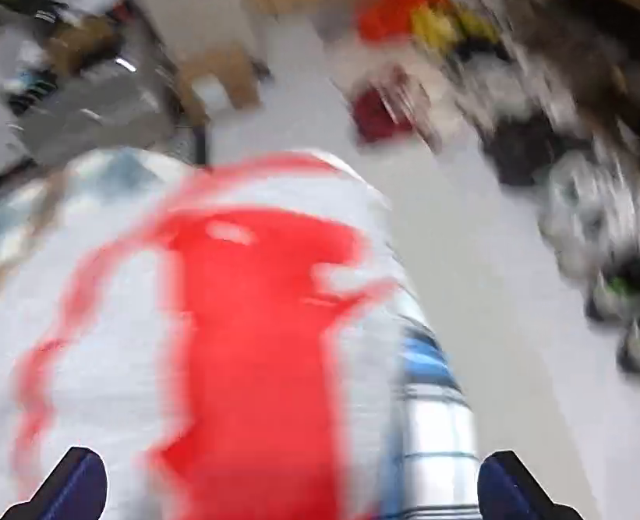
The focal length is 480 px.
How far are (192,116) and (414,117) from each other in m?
0.69

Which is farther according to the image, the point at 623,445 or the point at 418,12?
the point at 418,12

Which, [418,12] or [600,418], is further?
[418,12]

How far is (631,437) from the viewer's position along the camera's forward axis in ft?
2.10

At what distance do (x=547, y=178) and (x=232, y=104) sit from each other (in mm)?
938

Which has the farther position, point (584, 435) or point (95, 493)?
point (584, 435)

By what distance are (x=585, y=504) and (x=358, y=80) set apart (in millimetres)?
1324

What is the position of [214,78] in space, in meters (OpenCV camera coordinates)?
(-0.303, -0.546, 1.343)

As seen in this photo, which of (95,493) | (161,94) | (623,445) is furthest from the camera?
(161,94)

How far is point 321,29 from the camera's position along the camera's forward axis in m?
1.67

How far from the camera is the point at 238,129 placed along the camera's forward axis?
1378 millimetres

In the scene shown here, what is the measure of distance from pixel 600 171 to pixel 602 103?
29.2cm

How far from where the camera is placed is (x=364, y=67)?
4.605ft

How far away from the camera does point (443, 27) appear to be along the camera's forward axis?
4.325ft

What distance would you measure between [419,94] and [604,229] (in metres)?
0.52

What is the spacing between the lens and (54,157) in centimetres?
136.2

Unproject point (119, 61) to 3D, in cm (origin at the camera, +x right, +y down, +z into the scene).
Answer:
(-54.8, -57.4, 119.4)

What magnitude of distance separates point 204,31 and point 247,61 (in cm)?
21.3

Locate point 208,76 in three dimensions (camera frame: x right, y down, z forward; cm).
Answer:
(-32.0, -55.1, 133.1)

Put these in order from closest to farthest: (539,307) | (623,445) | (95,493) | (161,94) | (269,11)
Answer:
(95,493), (623,445), (539,307), (161,94), (269,11)

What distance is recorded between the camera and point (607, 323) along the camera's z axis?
2.532 ft

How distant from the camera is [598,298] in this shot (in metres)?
0.76

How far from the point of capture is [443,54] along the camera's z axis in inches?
50.77
